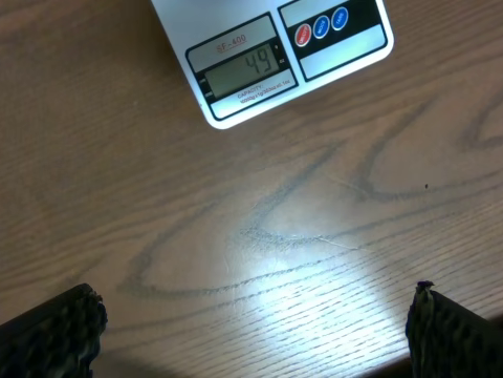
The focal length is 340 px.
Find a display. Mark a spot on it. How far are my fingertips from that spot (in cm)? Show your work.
Where the fingertips would meet: at (255, 310), depth ~ 9.5 cm
Display: at (253, 66), depth ~ 24.9 cm
Ahead = object depth - fingertip depth = 24.9 - 9.5 = 15.4 cm
Right of the fingertips ~ -0.4 cm
Down from the fingertips ~ -12.3 cm
Straight-line distance = sqrt(ahead**2 + right**2 + down**2) = sqrt(15.4**2 + (-0.4)**2 + (-12.3)**2) = 19.7 cm
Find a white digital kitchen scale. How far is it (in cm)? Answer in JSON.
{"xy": [262, 48], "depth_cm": 24.6}
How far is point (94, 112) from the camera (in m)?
0.27
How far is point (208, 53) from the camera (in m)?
0.24
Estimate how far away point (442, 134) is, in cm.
27.5
